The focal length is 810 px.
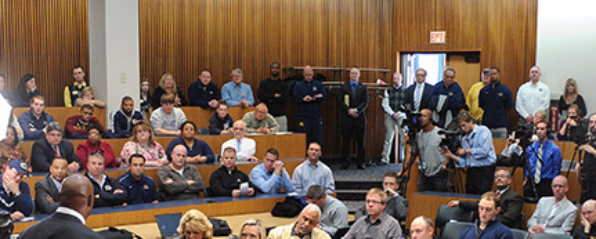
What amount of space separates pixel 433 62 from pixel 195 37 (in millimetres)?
4056

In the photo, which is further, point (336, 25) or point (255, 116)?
point (336, 25)

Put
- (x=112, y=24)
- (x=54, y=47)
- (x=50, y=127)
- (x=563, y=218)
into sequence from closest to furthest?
(x=563, y=218), (x=50, y=127), (x=112, y=24), (x=54, y=47)

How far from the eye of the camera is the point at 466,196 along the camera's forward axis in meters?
8.36

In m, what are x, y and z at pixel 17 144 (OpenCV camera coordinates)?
(-2.75, 0.25, 8.31)

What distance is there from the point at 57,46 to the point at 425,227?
863 cm

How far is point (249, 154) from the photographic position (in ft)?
32.5

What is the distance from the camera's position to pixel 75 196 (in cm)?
371

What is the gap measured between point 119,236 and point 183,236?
0.85 m

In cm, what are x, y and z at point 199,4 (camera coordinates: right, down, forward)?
(-158, -186, 1346)

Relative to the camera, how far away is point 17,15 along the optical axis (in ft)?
40.2

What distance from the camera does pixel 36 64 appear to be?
12.4 m

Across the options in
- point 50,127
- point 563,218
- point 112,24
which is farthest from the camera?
point 112,24

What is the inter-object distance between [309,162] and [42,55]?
17.7 ft

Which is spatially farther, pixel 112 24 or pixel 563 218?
pixel 112 24

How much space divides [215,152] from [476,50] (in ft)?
17.3

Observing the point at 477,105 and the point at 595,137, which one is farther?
the point at 477,105

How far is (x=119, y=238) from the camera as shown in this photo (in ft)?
20.8

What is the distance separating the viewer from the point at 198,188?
28.0 ft

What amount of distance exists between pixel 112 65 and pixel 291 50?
422 centimetres

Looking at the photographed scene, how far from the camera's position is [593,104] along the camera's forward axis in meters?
11.6

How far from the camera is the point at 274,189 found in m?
8.78

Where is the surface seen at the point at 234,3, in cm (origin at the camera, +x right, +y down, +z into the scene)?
(-104, -193, 1372)
